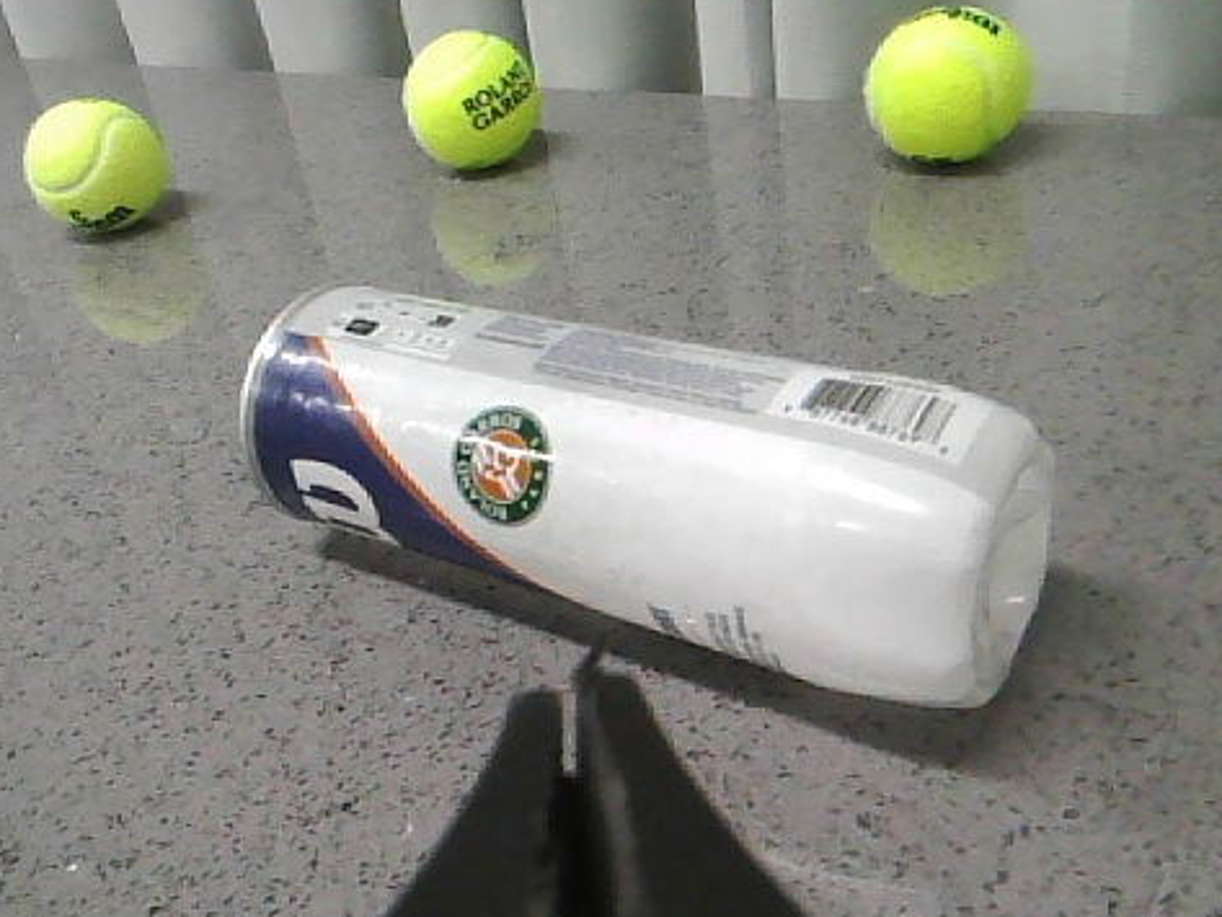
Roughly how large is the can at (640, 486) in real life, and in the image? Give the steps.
Physical span: about 20.8 cm
Edges: (241, 406), (1044, 567)
Apparent span = sqrt((1044 - 241)^2 + (567 - 406)^2) = 819 px
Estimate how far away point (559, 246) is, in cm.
56.5
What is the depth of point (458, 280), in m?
0.553
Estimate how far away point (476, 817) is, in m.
0.089
